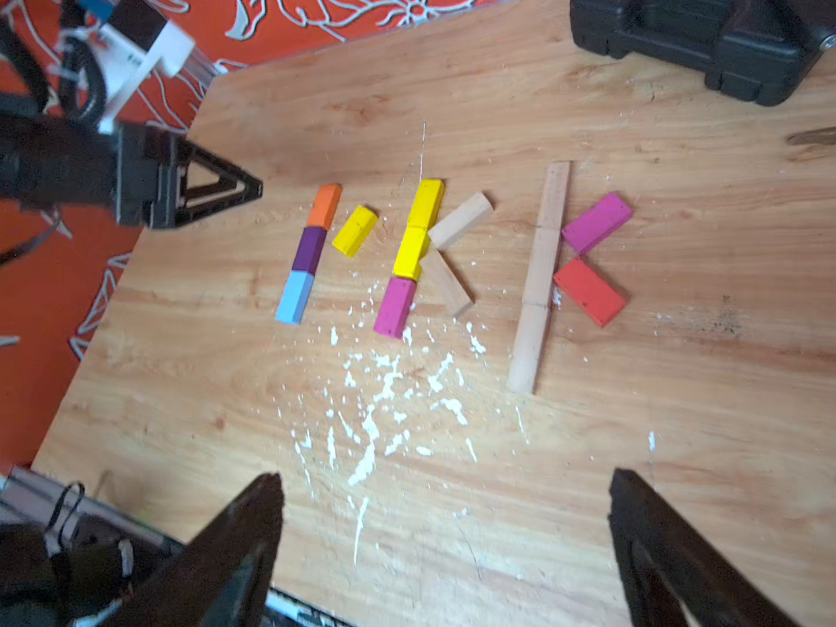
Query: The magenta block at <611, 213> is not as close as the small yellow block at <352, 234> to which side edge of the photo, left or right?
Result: left
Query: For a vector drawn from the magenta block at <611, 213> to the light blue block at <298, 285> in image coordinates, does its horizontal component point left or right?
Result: left
